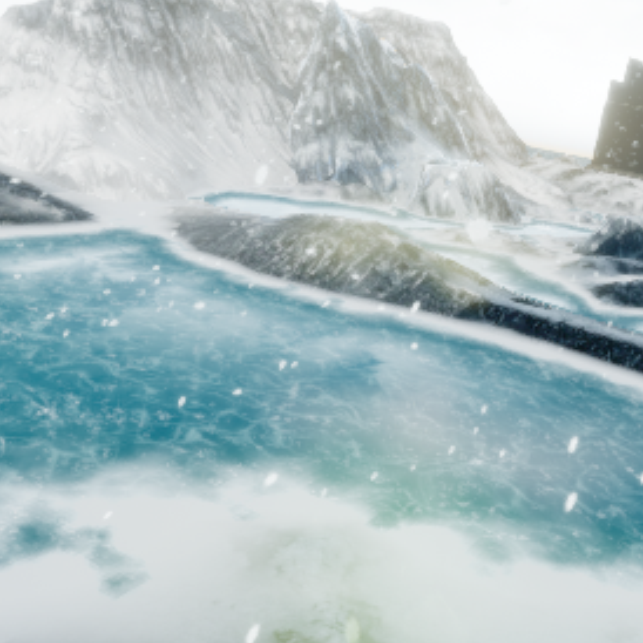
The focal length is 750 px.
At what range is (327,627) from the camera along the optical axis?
15.1ft

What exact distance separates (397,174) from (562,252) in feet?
20.6

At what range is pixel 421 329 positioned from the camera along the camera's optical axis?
10896mm

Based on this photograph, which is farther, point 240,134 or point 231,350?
point 240,134

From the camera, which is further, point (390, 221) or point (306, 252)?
point (390, 221)

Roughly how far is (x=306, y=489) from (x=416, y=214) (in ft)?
46.3

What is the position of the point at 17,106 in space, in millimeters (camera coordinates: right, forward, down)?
(-6672, 18571, -4867)

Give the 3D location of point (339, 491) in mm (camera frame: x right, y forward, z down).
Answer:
(192, 6551, 1472)

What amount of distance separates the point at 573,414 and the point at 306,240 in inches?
219

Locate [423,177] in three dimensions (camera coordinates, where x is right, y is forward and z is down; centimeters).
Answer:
(289, 2041, -395)

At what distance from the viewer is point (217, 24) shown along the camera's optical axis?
932 inches

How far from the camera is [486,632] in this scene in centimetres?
480

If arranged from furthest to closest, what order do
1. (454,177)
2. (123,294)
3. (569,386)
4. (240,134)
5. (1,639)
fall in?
(240,134) → (454,177) → (123,294) → (569,386) → (1,639)

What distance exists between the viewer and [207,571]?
17.3ft

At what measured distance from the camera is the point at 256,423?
7912 millimetres

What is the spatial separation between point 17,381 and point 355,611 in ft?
16.2

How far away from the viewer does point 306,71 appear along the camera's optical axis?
24.3 metres

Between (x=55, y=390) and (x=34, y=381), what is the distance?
30 cm

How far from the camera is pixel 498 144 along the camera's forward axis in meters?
29.2

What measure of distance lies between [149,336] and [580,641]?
6.67 m

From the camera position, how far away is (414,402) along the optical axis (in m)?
8.79

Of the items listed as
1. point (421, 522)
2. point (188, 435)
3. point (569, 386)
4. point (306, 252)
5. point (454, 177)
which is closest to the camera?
point (421, 522)

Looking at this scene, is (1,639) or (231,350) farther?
(231,350)
